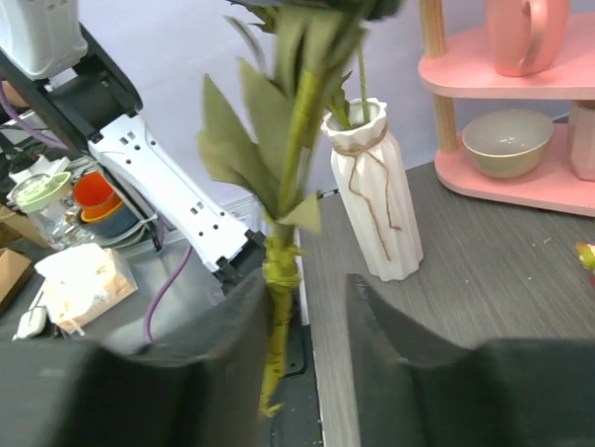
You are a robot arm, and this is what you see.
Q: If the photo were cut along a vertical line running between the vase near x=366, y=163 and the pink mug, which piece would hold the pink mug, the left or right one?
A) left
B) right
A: B) right
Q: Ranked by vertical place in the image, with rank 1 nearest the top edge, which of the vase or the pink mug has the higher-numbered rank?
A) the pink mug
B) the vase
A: B) the vase
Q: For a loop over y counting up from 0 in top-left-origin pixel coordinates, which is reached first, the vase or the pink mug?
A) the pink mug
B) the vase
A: A) the pink mug
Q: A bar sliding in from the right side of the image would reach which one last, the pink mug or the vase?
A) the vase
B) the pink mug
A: A) the vase
